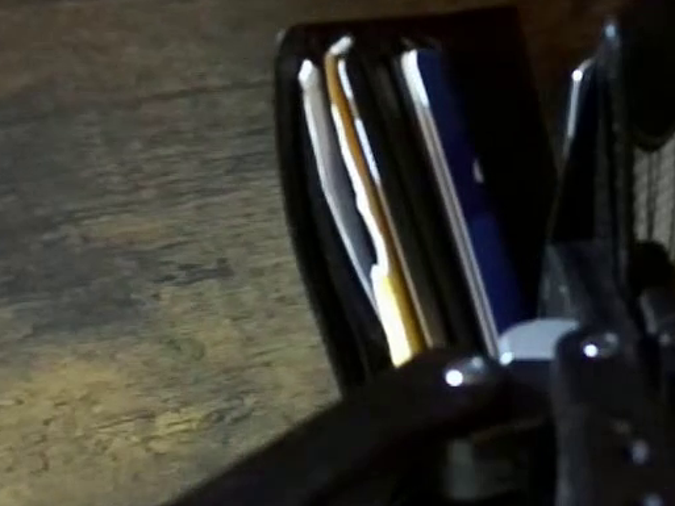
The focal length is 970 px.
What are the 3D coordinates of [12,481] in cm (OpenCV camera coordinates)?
(-9.6, 6.8, 30.2)

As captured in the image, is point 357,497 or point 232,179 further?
point 232,179

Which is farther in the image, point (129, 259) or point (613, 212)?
point (129, 259)

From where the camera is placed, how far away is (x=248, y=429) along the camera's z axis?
0.984 ft

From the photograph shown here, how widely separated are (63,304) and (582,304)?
17.3 centimetres

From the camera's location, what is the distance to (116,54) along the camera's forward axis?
24.3 centimetres

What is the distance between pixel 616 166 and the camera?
153 mm

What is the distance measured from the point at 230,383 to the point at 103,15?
0.370 feet

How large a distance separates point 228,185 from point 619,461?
18.1 centimetres

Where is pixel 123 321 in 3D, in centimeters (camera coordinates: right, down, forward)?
(-5.9, 1.9, 27.9)

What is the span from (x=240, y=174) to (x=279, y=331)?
5.1cm

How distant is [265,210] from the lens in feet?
0.873

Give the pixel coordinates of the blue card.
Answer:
(471,193)

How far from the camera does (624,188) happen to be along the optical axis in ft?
0.505

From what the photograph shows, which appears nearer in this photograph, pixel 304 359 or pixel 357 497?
pixel 357 497

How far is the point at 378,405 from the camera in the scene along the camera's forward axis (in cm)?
11.3

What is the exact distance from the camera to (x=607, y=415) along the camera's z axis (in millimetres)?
103

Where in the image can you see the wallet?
(519,100)

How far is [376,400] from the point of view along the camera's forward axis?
4.51 inches
